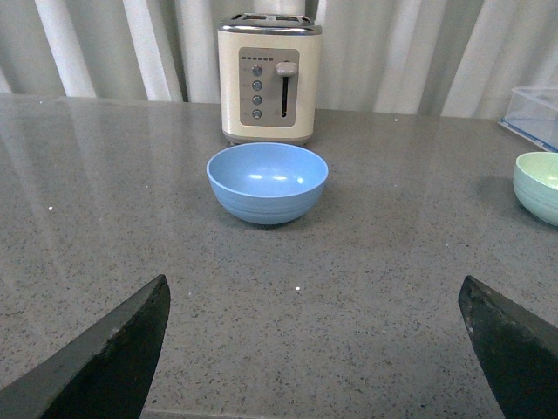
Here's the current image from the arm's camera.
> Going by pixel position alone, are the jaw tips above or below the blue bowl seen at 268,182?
below
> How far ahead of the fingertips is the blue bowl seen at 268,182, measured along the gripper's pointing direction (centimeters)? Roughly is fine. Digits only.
34
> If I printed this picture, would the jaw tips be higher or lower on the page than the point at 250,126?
lower
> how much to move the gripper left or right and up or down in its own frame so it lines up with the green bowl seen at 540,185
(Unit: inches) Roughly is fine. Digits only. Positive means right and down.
11, 4
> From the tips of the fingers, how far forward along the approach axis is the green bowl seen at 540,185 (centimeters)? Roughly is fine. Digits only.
27
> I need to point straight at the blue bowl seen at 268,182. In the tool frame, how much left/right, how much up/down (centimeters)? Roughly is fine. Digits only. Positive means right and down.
-2, 12
